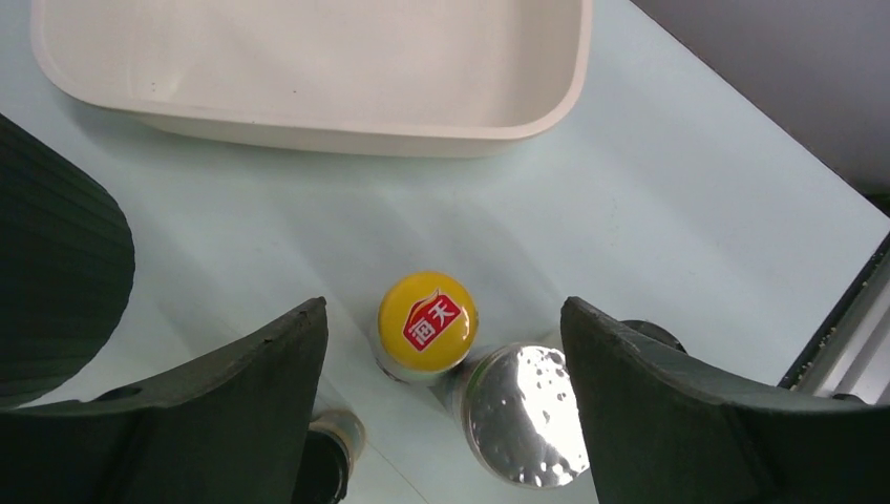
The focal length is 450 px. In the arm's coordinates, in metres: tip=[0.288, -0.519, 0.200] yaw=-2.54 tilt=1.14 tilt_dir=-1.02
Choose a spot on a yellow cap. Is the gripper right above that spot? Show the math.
Yellow cap: pixel (427, 319)
Spot straight below the gripper: (443, 310)
Offset right in the image ≈ -0.005 m
Offset up in the image ≈ -0.004 m
Image right, in the arm's axes = (cos(yaw), sin(yaw)) = (cos(-2.54), sin(-2.54)) = (-0.824, -0.566)
Image up, in the arm's axes = (-sin(yaw), cos(yaw)) = (0.566, -0.824)
Move = offset right × image right + offset up × image up = -0.005 × (-0.824, -0.566) + (-0.004) × (0.566, -0.824) = (0.002, 0.006) m
New position = tip + move = (0.288, -0.519) + (0.002, 0.006) = (0.290, -0.513) m
Distance to move = √(0.002² + 0.006²) = 0.006 m
Lined up (within 0.02 m)? 0.006 < 0.02, so yes
